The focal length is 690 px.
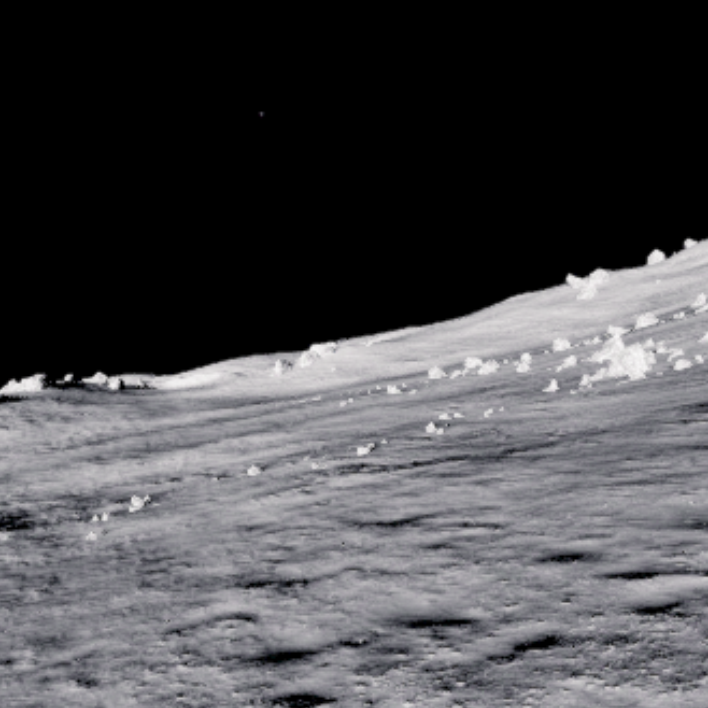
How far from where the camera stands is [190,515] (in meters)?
18.3

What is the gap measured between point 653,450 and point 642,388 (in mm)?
12831

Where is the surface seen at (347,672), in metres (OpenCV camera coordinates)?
(-0.08, 3.23, 6.54)

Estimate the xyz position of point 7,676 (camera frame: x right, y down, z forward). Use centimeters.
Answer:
(-457, 428, 820)

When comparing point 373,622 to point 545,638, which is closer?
point 545,638

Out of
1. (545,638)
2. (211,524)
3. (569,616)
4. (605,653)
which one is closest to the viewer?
(605,653)

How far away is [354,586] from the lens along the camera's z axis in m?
9.28

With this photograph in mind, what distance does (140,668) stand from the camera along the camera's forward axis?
25.0ft

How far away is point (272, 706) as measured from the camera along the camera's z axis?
6.05 meters

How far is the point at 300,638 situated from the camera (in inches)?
303

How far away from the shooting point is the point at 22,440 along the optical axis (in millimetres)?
65554

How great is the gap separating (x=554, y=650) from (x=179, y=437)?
1640 inches

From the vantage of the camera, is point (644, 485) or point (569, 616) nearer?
point (569, 616)

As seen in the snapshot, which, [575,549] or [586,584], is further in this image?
[575,549]

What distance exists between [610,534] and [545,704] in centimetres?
466

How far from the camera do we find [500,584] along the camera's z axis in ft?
27.3

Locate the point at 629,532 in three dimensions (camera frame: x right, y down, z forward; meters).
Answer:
(3.71, 2.52, 9.50)

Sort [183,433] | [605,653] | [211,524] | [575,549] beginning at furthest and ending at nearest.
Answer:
[183,433], [211,524], [575,549], [605,653]

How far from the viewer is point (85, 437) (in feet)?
197

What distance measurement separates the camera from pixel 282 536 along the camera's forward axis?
521 inches

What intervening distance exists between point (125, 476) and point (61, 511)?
605 cm

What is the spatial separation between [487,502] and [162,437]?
38765 mm

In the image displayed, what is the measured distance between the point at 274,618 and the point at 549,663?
3.81 m
